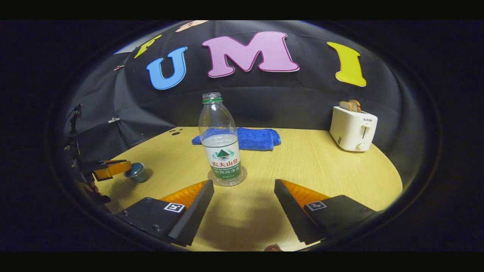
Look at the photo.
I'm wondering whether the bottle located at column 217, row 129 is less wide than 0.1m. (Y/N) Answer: Y
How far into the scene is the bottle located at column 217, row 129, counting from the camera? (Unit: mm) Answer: The depth is 191mm.
